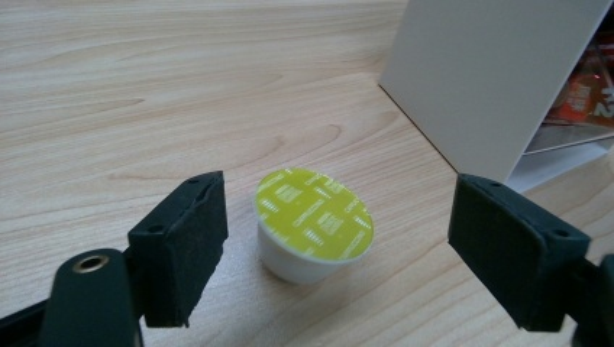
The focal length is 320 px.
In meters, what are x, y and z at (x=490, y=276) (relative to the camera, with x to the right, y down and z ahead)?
(0.046, 0.026, 0.079)

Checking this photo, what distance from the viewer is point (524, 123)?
0.158 m

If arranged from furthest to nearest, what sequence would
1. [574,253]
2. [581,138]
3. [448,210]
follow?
1. [448,210]
2. [581,138]
3. [574,253]

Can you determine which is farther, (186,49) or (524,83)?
(186,49)

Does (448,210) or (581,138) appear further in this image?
(448,210)

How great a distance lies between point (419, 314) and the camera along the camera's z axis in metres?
0.147

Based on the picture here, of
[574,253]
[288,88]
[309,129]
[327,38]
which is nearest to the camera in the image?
[574,253]

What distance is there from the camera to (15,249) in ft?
0.450

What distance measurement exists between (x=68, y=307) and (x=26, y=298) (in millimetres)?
110

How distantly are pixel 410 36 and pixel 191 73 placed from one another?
154 millimetres

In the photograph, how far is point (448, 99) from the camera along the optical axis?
195 mm

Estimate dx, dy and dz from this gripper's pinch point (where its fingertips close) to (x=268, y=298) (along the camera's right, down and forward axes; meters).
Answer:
(-0.027, 0.049, 0.028)

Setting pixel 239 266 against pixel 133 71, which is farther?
pixel 133 71

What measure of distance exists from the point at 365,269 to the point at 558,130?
117 mm

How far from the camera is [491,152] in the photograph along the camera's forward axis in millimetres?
179

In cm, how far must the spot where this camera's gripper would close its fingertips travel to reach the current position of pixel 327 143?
9.5

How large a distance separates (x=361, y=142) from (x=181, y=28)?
0.178 m

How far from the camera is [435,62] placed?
19.6 cm

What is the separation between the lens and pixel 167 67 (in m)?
0.226

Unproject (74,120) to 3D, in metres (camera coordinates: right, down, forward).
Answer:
(-0.137, -0.031, 0.184)

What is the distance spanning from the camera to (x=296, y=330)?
0.135m

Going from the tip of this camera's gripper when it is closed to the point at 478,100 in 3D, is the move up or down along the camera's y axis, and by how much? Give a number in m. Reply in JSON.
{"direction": "up", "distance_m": 0.049}

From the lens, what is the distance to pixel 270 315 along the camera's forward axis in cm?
13.7

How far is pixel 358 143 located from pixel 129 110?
0.481 feet

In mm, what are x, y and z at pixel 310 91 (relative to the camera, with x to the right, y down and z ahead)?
(3, -61, 233)

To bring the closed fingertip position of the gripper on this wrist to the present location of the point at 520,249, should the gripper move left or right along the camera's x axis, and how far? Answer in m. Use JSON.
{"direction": "right", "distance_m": 0.038}

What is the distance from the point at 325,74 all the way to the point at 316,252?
169mm
